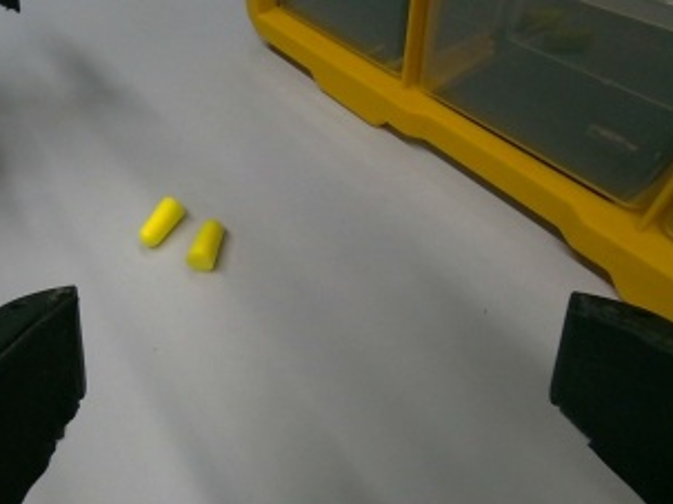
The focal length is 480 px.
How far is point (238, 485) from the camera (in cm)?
16.0
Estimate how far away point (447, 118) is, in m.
0.22
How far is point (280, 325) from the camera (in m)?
0.20
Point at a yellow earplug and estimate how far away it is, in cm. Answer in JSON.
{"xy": [169, 214], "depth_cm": 22.8}
